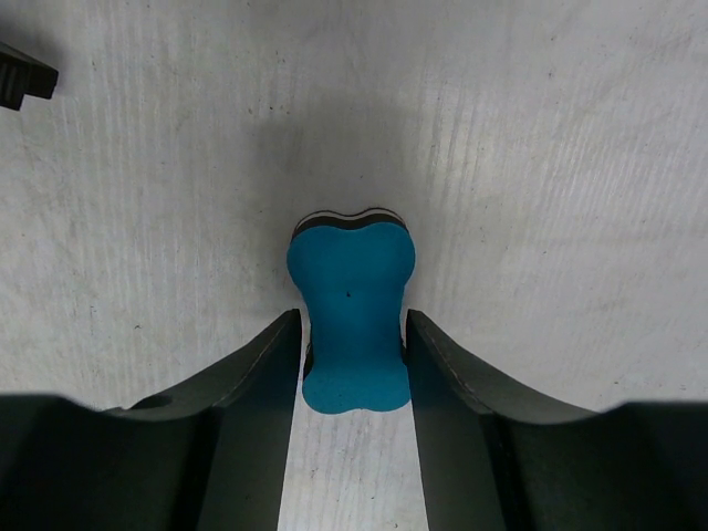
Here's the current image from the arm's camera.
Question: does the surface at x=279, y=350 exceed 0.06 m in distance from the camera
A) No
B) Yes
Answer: B)

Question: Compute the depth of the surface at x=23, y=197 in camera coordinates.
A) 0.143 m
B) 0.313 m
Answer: A)

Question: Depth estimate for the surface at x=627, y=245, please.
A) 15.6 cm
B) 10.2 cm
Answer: A)

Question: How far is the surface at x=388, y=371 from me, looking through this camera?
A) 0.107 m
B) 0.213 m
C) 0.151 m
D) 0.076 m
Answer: C)

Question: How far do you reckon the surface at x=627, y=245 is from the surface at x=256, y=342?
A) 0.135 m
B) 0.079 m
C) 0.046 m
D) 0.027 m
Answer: A)

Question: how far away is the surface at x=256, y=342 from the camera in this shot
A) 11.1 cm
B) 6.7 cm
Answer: A)

